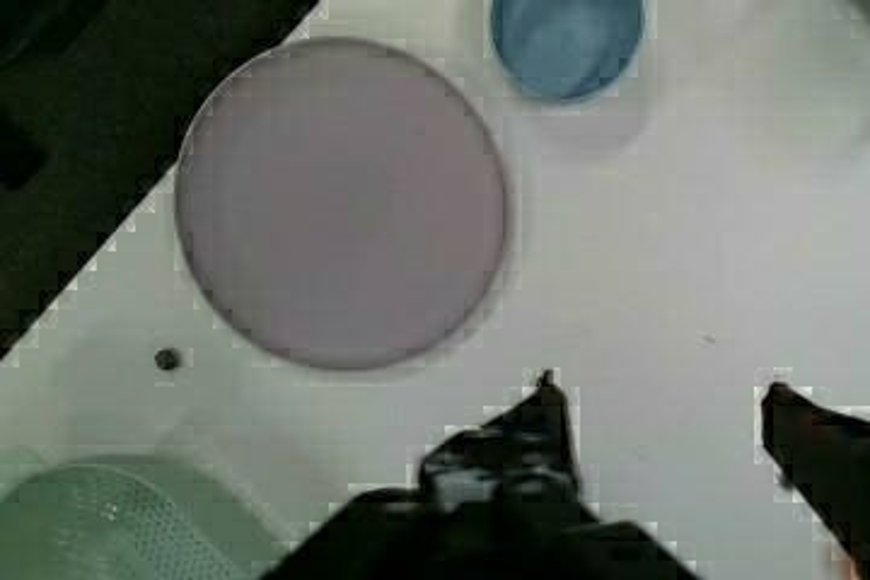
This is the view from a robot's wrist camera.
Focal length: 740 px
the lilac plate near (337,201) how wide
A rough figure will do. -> 23 cm
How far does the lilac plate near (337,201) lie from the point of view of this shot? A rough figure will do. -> 52 cm
